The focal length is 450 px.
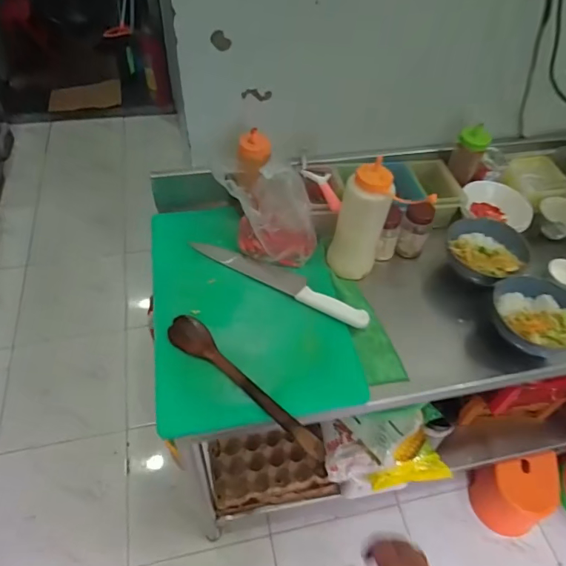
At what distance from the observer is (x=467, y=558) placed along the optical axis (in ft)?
4.305

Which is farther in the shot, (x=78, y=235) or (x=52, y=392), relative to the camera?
(x=78, y=235)

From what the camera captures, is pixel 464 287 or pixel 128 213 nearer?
pixel 464 287

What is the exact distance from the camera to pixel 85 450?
1.390 metres

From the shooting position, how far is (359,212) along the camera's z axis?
769 mm

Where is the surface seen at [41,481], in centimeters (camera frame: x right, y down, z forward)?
(-70.7, 58.3, 132.6)

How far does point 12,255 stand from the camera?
71.02 inches

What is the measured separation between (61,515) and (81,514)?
0.183 feet

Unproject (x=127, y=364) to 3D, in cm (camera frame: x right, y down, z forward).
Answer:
(-52.5, 27.7, 153.0)

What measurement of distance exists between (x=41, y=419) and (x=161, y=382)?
0.966m

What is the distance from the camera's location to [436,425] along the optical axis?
3.477 ft

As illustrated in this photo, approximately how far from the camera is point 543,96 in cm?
92.6

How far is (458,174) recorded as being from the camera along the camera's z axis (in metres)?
0.980

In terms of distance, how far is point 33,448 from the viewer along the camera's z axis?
137.5 centimetres

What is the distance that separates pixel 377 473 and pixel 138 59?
2495 mm

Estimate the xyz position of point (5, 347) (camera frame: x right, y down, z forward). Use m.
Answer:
(-0.960, 0.224, 1.565)

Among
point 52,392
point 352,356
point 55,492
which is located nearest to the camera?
point 352,356

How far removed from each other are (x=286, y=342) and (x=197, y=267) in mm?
224

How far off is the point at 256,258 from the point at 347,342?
23.9 cm

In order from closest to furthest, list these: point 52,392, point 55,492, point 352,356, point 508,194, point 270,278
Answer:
point 352,356 < point 270,278 < point 508,194 < point 55,492 < point 52,392

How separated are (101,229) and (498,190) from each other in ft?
5.641

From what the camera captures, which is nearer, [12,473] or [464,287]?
[464,287]

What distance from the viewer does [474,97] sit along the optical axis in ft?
3.085
